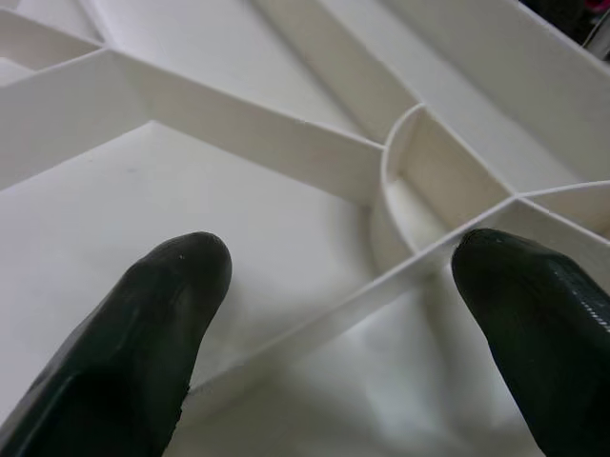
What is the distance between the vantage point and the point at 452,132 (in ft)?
0.363

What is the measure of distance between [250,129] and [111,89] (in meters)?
0.054

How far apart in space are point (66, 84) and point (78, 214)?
44mm

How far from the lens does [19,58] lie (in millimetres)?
150

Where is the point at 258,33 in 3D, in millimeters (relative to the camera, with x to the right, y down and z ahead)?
(-22, -87, 175)

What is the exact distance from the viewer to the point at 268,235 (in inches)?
4.84

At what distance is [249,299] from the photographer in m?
0.109

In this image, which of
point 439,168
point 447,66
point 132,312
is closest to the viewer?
point 132,312

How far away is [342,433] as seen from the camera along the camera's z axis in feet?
0.312

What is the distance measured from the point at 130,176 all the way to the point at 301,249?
6.9 cm

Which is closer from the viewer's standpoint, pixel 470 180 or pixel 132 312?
pixel 132 312

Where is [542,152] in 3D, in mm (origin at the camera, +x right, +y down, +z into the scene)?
(90, -29, 148)

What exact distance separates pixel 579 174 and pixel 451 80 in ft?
0.209

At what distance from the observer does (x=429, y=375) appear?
0.331ft

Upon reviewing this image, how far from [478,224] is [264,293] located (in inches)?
2.43

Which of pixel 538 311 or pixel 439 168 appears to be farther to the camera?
pixel 439 168

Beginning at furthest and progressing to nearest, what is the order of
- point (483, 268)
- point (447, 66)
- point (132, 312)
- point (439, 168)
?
point (447, 66), point (439, 168), point (483, 268), point (132, 312)

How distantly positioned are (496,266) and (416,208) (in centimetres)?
4.4

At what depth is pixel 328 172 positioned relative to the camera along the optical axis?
0.421 ft

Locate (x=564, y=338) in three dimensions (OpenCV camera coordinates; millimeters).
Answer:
(41, 18, 61)

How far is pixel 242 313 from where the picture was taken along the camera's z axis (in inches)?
4.18

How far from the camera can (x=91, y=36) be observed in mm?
154
